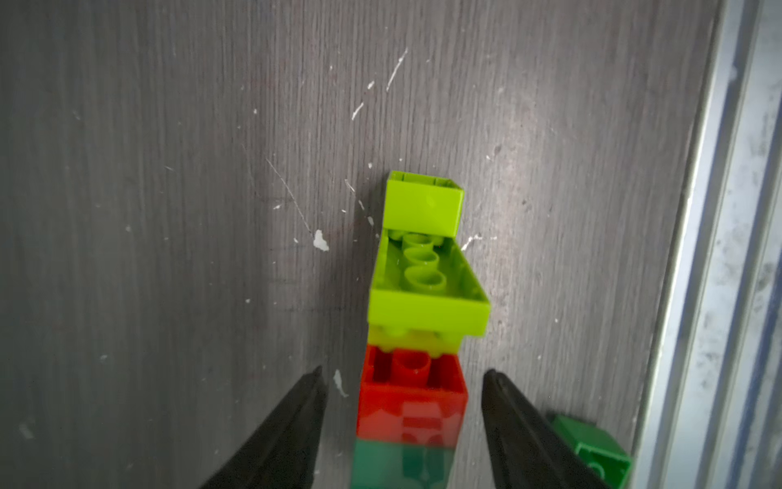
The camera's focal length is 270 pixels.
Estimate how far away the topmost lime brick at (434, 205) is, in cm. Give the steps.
Physical size ≈ 2.9 cm
Edges: (385, 199), (461, 209)
Size in the image = sqrt((461 - 385)^2 + (209 - 199)^2) = 77 px
Distance from the camera = focal length * physical size / size in the image = 270 * 2.9 / 77 = 10.2 cm
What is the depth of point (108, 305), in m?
0.143
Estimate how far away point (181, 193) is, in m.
0.138
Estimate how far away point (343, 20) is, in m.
0.132
